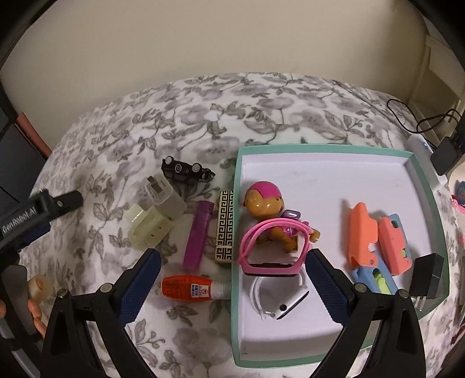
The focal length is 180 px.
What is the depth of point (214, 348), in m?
0.135
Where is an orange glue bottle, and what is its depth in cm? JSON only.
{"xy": [186, 288], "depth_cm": 15.4}
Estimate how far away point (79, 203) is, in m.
0.131
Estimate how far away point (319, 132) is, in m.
0.232
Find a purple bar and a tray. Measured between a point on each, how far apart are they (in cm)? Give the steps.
Purple bar: at (202, 217), depth ≈ 19.7 cm
Tray: at (322, 181), depth ≈ 20.1 cm
Gap in the image plane ≈ 15.1 cm
Depth gap = 20.1 - 19.7 = 0.4 cm
Straight-line distance = sqrt(gap in the image plane^2 + depth gap^2) = sqrt(15.1^2 + 0.4^2) = 15.1 cm
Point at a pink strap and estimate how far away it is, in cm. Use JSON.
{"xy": [249, 239], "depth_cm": 14.7}
